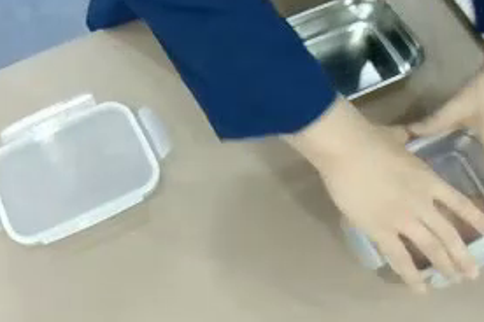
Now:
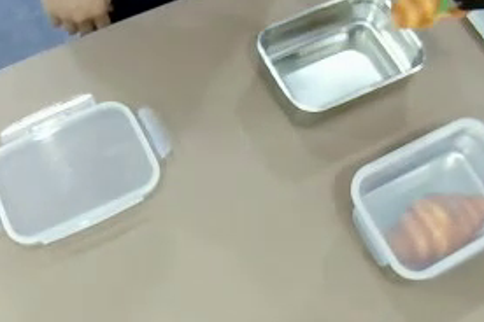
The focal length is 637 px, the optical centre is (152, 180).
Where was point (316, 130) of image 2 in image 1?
hidden
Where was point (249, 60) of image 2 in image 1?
hidden
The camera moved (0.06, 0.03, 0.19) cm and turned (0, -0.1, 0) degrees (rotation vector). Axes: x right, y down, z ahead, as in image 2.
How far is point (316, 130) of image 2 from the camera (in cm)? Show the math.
Match in image 1: hidden, so can't triangulate
Depth by eye ≈ 72.5 cm
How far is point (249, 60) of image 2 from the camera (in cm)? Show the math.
Match in image 1: hidden, so can't triangulate
Depth by eye ≈ 76.9 cm
